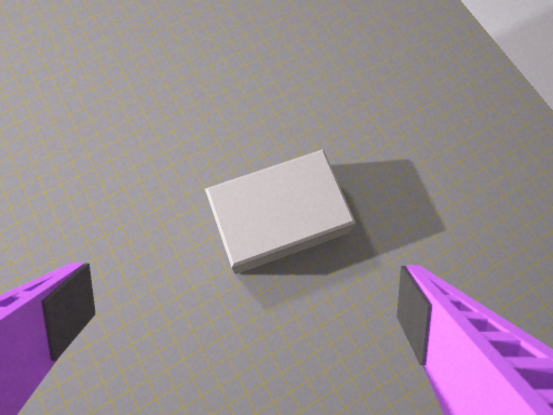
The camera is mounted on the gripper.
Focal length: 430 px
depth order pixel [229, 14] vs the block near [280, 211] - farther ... pixel [229, 14]
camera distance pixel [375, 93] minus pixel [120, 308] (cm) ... 3.4
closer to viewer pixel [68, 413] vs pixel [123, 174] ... pixel [68, 413]
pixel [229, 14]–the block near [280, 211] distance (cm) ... 12.3
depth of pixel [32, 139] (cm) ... 21.0
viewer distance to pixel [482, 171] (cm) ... 20.9
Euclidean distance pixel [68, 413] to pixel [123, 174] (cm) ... 10.5
